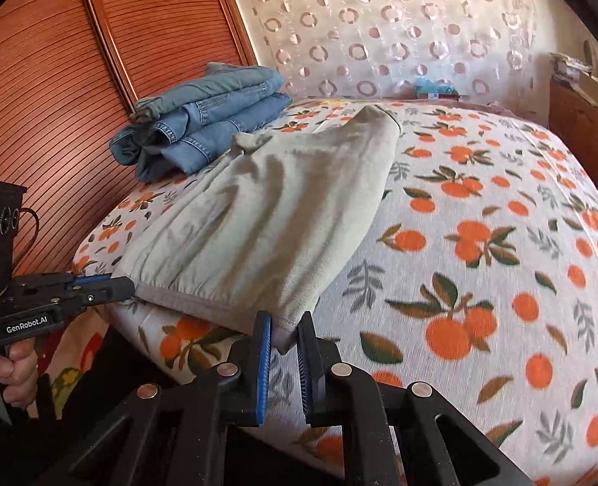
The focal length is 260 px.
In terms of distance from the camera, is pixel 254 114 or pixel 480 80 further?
pixel 480 80

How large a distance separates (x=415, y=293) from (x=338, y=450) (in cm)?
9.5

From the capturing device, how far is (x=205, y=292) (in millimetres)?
174

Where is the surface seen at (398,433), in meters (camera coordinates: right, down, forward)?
(0.032, 0.058, 0.062)

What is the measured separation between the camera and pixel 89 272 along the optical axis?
25.6 cm

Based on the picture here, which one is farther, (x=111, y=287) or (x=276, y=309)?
(x=111, y=287)

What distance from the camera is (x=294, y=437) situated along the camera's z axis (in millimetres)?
101

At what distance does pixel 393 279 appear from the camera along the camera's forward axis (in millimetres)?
154

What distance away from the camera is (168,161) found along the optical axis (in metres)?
0.35

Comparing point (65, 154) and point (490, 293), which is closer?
point (490, 293)

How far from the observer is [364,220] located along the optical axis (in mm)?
182

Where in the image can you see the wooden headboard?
(52, 91)

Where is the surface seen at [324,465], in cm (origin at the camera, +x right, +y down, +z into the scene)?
(1.4, 10.2, 9.0)

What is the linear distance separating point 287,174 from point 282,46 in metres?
2.18

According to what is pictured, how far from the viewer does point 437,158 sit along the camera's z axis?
0.787 feet

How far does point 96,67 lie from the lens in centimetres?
53.9

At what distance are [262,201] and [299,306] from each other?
132 millimetres

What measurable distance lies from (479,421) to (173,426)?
124mm
